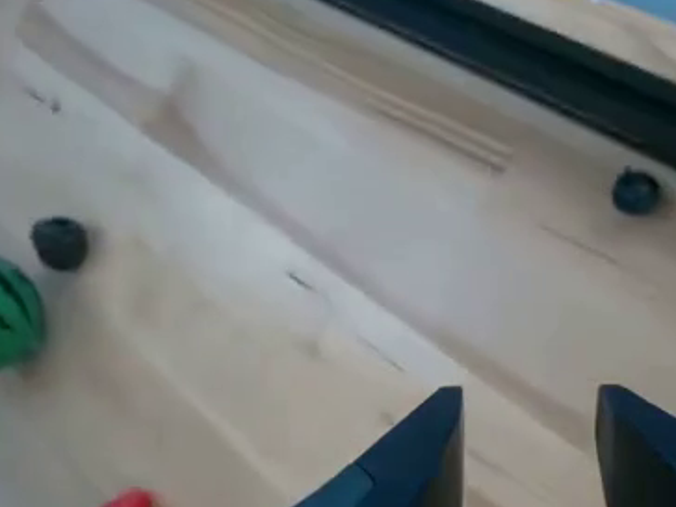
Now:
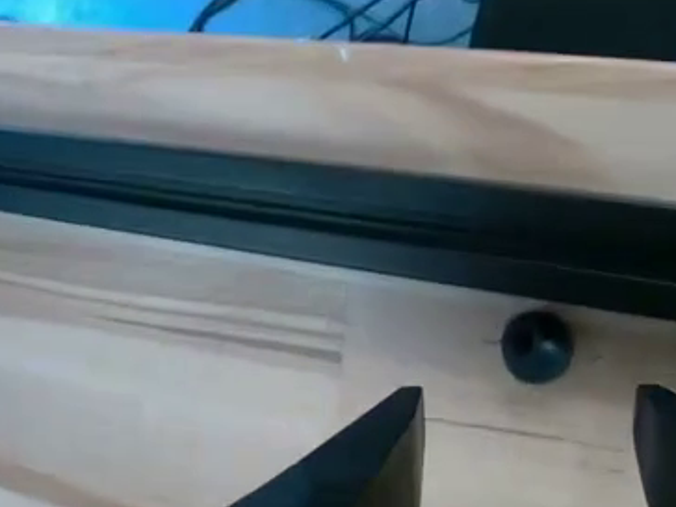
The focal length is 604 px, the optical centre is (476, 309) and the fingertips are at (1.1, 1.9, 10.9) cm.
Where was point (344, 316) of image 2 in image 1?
[518, 146]
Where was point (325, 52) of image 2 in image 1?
out of view
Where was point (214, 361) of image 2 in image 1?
[422, 151]
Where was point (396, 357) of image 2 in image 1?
[539, 181]
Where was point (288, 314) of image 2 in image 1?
[483, 135]
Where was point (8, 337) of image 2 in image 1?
[293, 97]
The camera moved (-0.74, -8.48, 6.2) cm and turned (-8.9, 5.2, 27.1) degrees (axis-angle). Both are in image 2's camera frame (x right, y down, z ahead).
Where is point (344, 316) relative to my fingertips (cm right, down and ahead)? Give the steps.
Same point in image 1: (518, 146)
Lens distortion: small
With the camera's turn undone = (518, 146) rotated by (8.9, -5.2, -27.1) degrees = (360, 54)
Shift in y = 54 - 316 = -262 px
Pixels from centre = 54 - 309 = -255 px
Depth = (focal length × move down - pixels from centre × move ahead) / shift = (604 × (-8.48) - (-255) × 6.2) / (-262) = (-5121.92 - (-1581)) / (-262) = -3540.92 / (-262) = 13.5 cm
Right of the camera = (x - centre x) × depth / focal length = (344 - 476) × 13.5 / 604 = -3.0 cm
Down from the camera = (y - centre y) × depth / focal length = (316 - 309) × 13.5 / 604 = 0.2 cm
Offset = (right, down, depth) - fingertips = (-3.0, 0.2, 13.5) - (1.1, 1.9, 10.9) = (-4.1, -1.7, 2.6) cm
Between the fingers? no
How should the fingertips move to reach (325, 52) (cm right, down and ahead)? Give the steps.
Same point in image 1: out of view, so can't triangulate
Depth by eye ≈ 11.7 cm
Right of the camera = (x - centre x) × depth / focal length = (325 - 476) × 11.7 / 604 = -2.9 cm
Down from the camera = (y - centre y) × depth / focal length = (52 - 309) × 11.7 / 604 = -5.0 cm
Offset = (right, down, depth) - fingertips = (-2.9, -5.0, 11.7) - (1.1, 1.9, 10.9) = (-4.0, -6.9, 0.8) cm
Between the fingers? no
